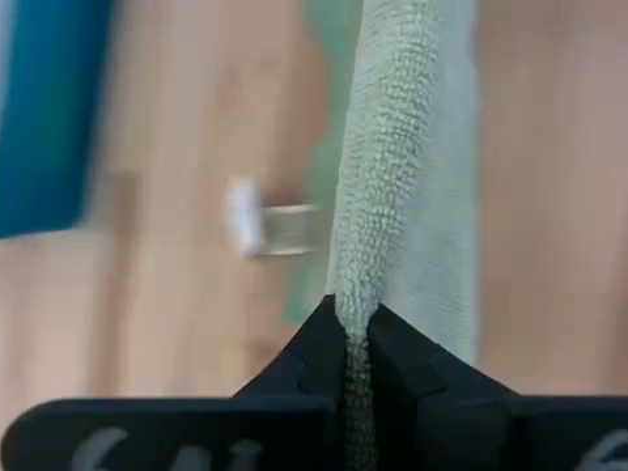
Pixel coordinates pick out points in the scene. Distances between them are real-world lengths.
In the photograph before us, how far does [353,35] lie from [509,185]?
0.346 feet

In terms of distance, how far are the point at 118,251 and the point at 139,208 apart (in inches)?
1.41

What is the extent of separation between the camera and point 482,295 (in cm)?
19.2

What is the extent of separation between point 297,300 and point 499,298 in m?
0.10

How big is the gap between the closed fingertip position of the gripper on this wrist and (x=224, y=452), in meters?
0.07

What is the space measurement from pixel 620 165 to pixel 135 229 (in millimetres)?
267

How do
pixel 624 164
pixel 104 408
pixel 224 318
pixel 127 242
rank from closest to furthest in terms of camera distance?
pixel 104 408
pixel 624 164
pixel 224 318
pixel 127 242

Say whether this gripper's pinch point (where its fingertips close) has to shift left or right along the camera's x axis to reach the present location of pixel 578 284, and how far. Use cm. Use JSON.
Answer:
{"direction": "right", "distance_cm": 10.2}

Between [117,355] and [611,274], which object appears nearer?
[611,274]

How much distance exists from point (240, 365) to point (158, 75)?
0.19 metres

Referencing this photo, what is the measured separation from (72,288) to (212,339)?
0.13 metres

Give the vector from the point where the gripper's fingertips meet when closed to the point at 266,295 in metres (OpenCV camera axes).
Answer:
(-0.035, 0.013, 0.130)

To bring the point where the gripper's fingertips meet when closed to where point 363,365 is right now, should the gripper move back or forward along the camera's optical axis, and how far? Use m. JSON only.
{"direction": "back", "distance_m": 0.024}

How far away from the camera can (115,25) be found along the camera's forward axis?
0.927 feet

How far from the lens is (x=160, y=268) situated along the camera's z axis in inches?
10.70

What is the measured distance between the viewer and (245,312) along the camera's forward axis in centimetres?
24.5

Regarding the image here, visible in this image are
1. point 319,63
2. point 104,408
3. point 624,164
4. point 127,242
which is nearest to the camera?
point 104,408

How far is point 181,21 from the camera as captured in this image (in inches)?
10.19

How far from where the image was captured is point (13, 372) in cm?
34.4

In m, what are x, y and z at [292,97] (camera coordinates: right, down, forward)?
(-0.012, -0.074, 0.229)

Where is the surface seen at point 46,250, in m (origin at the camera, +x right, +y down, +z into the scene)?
(-0.207, 0.012, 0.320)

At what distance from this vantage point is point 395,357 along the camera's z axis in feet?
0.23

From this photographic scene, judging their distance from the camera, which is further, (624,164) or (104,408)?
(624,164)

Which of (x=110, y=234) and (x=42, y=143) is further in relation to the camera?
(x=110, y=234)

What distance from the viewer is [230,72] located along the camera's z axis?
9.64 inches

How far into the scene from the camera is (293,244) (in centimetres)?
23.1

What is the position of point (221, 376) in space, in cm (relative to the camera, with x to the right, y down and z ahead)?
(-5.6, 8.5, 25.4)
